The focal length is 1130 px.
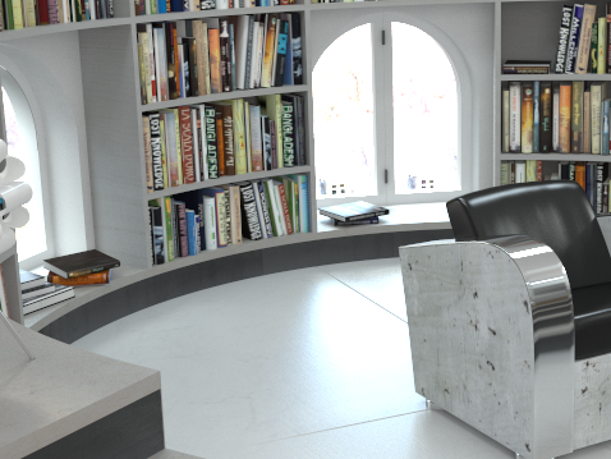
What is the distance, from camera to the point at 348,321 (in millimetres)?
4782

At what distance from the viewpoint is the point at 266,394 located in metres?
4.03

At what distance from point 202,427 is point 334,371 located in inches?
25.6

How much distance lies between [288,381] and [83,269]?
1147 millimetres

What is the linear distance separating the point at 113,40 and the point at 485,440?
2.40 meters

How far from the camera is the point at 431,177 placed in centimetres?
3311

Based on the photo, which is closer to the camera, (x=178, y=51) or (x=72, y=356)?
(x=72, y=356)

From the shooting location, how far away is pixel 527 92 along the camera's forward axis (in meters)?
5.52

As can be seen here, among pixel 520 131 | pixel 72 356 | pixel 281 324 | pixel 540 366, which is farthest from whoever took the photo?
pixel 520 131

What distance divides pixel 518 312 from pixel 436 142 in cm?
2995

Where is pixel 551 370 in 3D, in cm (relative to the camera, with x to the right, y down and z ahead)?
(72, 41, 331)

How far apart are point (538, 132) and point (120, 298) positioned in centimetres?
220

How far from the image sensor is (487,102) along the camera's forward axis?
5.90 m

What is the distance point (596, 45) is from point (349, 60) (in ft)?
88.0

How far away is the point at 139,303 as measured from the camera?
503cm

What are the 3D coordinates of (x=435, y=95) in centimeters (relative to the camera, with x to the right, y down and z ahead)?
(375, -388, 3271)

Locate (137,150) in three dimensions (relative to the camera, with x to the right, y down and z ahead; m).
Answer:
(-0.73, -0.35, 4.92)

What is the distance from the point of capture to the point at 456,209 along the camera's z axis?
3826 millimetres

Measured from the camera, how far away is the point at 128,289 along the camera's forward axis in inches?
195

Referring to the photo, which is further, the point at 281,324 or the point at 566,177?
the point at 566,177

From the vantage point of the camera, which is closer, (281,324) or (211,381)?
(211,381)

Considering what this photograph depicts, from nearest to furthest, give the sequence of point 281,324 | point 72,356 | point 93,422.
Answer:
point 93,422, point 72,356, point 281,324

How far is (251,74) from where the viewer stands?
209 inches
